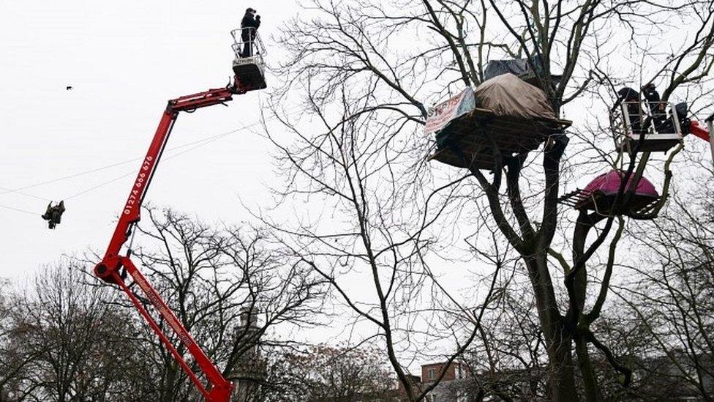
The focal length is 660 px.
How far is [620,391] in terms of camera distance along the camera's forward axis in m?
23.2

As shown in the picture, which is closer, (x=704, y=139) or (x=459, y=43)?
(x=704, y=139)

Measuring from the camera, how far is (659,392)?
92.3ft

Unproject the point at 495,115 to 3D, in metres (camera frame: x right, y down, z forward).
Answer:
(1.97, -1.22, 9.45)

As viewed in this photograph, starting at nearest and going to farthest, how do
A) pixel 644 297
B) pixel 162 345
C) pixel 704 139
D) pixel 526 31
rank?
pixel 704 139 → pixel 526 31 → pixel 644 297 → pixel 162 345

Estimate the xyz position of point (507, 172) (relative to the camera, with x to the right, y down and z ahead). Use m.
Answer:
(2.53, -0.48, 11.19)

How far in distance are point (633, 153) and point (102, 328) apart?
22503 mm

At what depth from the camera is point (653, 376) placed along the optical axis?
25094mm

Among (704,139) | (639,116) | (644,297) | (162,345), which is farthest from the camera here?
(162,345)

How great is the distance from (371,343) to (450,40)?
7.01 metres

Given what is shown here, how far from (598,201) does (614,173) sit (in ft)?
1.70

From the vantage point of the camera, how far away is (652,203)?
11.3 m

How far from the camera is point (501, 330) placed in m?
11.8

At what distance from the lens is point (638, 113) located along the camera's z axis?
9.72m

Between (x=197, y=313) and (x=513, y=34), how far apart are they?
51.1 ft

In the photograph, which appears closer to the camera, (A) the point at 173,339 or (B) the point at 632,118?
(B) the point at 632,118

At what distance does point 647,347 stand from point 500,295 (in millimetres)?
21013

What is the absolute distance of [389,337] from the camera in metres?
7.96

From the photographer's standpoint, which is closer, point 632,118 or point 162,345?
point 632,118

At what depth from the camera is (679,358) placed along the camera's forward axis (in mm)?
25422

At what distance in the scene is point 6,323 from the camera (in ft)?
108

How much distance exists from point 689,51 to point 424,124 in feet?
14.6

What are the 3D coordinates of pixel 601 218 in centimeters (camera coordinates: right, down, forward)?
(405, 29, 1101)
